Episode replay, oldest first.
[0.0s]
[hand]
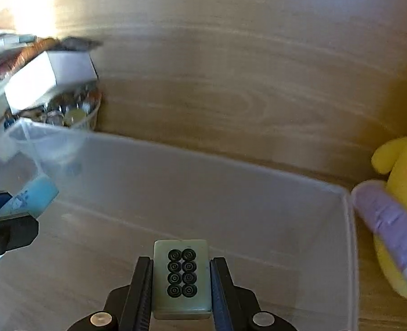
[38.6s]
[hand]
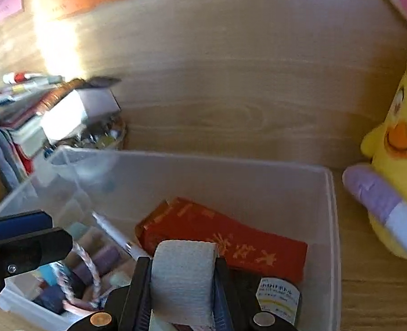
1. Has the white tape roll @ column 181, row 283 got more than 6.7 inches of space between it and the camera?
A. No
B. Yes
A. No
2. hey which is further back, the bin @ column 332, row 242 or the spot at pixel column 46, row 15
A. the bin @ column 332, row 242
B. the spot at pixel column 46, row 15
B. the spot at pixel column 46, row 15
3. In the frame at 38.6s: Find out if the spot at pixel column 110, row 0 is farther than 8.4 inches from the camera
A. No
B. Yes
B. Yes
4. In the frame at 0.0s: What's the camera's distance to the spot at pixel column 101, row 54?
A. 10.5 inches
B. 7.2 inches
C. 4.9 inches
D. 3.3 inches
A. 10.5 inches
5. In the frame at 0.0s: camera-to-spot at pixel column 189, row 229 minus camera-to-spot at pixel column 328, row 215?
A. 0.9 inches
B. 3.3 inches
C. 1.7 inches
C. 1.7 inches
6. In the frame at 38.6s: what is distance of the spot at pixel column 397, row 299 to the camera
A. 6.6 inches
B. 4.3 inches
A. 6.6 inches
